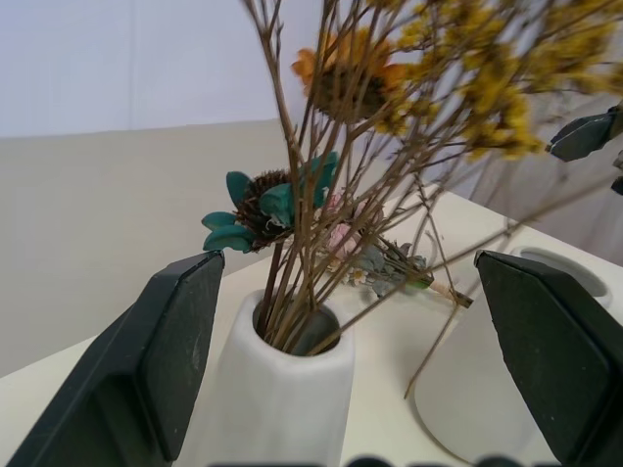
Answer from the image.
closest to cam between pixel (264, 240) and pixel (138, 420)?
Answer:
Pixel (138, 420)
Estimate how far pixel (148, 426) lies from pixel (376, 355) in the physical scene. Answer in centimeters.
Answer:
Roughly 29.2cm
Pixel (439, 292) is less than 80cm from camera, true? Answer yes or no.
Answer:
Yes
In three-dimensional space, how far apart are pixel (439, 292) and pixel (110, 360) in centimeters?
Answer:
Roughly 41.5cm
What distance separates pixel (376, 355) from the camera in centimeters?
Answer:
Roughly 33.5cm
